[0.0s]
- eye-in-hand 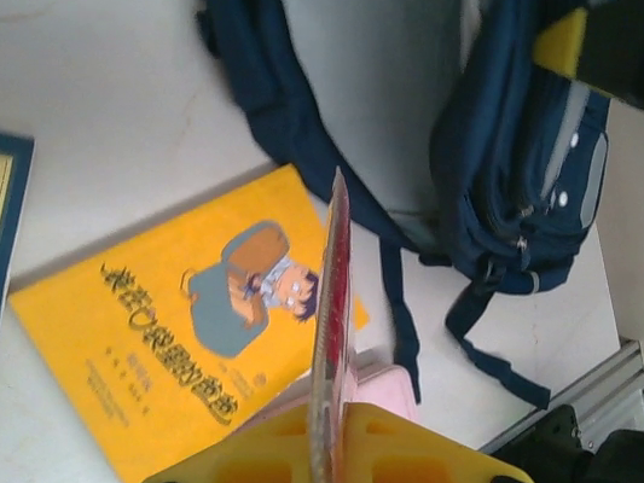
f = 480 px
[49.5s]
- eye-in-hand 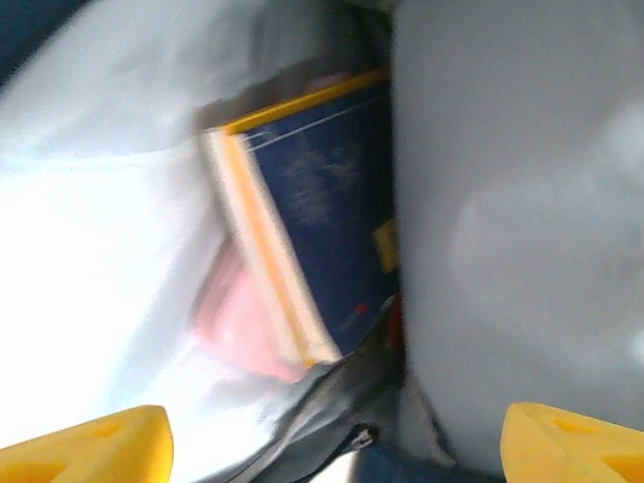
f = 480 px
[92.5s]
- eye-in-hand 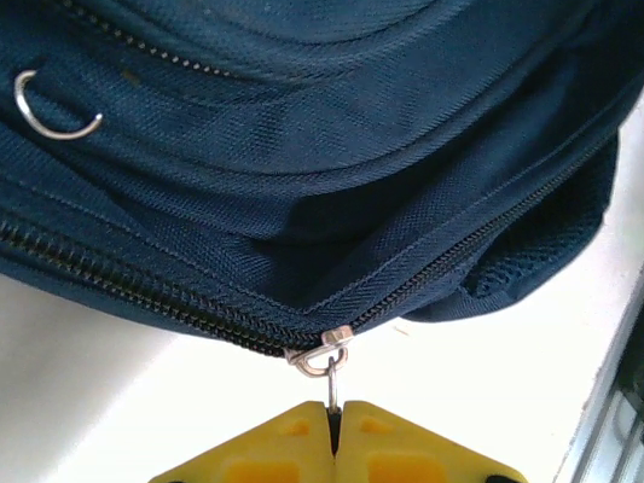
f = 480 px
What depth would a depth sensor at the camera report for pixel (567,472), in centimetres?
23.3
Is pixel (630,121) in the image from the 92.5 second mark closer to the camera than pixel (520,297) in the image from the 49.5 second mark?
no
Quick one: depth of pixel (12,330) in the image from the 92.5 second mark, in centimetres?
12.5
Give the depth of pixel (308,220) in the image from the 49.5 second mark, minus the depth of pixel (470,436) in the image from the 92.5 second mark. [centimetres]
4.9
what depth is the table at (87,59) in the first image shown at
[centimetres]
31.1
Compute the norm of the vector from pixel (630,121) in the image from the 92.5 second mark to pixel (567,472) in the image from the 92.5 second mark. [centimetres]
21.2
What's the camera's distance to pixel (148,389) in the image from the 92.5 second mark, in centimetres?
14.0
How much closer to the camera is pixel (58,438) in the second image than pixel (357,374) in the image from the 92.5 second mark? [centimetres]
10.1
